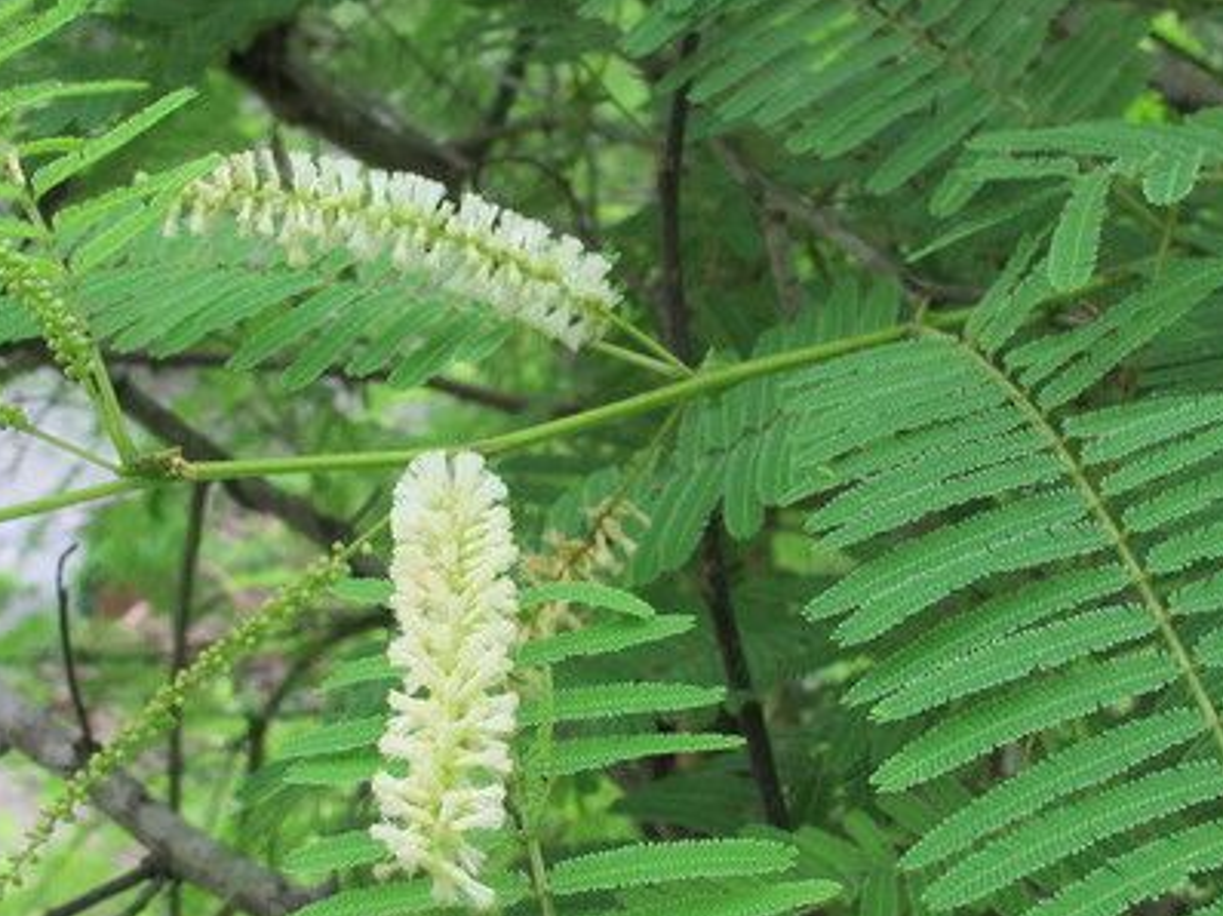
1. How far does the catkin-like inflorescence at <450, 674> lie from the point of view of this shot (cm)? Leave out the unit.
47.6
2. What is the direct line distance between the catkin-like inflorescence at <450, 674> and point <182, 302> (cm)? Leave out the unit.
16.5
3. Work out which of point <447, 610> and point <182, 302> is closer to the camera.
point <447, 610>
